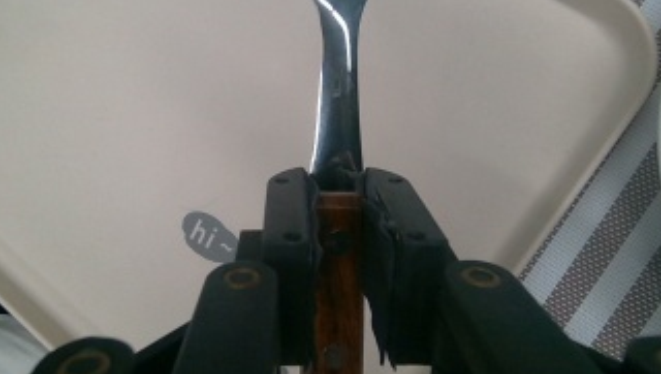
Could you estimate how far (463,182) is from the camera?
0.653 feet

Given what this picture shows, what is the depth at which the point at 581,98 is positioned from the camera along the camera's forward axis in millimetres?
195

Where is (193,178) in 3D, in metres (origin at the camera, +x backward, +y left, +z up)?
(-0.214, 0.067, 0.004)

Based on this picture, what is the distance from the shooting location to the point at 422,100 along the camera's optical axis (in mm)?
204

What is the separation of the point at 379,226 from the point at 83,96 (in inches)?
8.08

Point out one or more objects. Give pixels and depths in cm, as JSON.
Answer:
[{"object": "fork", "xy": [337, 137], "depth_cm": 9.8}]

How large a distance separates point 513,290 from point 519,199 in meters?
0.139

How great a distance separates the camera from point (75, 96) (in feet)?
0.736

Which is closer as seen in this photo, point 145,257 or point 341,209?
point 341,209

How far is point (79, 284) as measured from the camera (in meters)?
0.216

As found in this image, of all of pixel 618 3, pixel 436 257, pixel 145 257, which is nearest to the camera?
pixel 436 257

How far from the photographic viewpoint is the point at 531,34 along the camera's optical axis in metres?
0.200

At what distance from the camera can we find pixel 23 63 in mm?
230

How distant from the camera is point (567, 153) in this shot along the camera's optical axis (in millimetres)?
195

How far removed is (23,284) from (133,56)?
0.129 metres

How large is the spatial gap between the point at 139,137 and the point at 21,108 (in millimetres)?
73

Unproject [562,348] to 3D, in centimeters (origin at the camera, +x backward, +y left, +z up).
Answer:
(-5.7, -2.8, -2.0)

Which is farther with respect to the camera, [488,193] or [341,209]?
[488,193]
